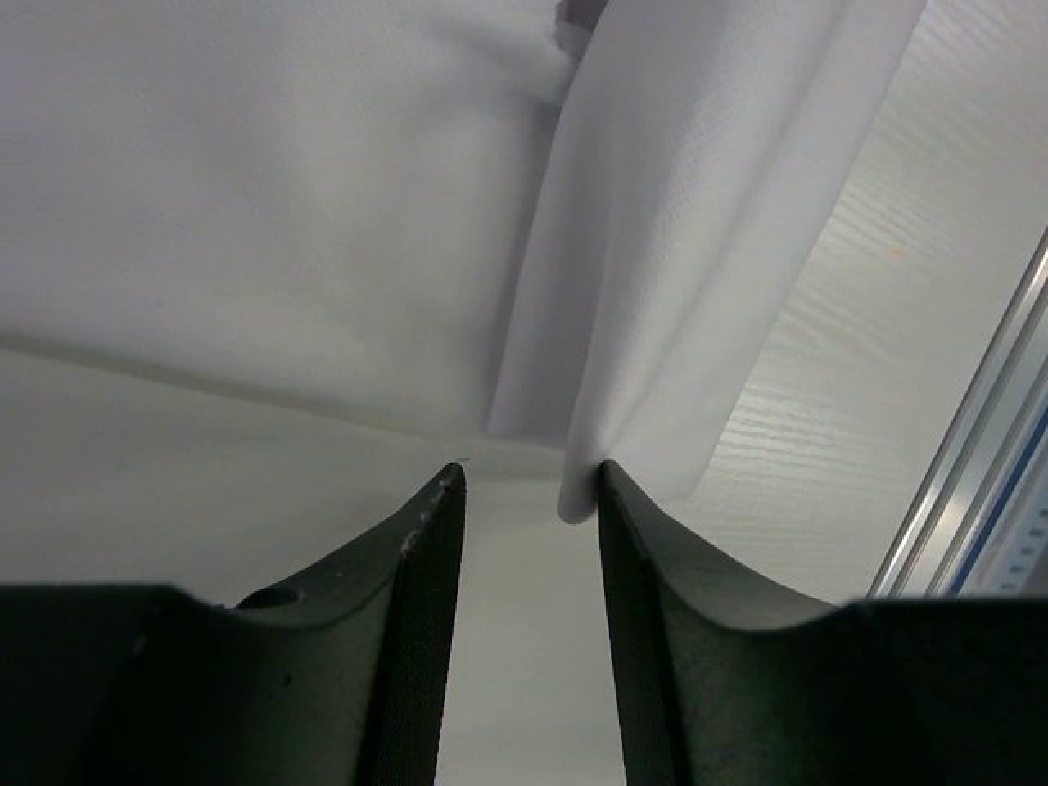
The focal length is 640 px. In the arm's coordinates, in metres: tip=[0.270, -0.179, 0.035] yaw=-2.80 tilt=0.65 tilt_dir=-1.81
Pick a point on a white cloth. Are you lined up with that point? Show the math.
White cloth: pixel (274, 195)
Going straight down, the gripper lands at: (488, 433)
Gap right in the picture ≈ -0.046 m
Gap up in the picture ≈ 0.063 m
Picture right, in the arm's axes = (cos(yaw), sin(yaw)) = (cos(-2.80), sin(-2.80)) = (-0.942, -0.335)
Picture up, in the arm's axes = (-sin(yaw), cos(yaw)) = (0.335, -0.942)
Move = gap right × picture right + gap up × picture up = -0.046 × (-0.942, -0.335) + 0.063 × (0.335, -0.942) = (0.064, -0.044) m
Target = tip + move = (0.270, -0.179) + (0.064, -0.044) = (0.334, -0.223) m
Distance to move = √(0.064² + (-0.044)²) = 0.078 m
Lined up (within 0.02 m)? 0.078 ≥ 0.02, so no
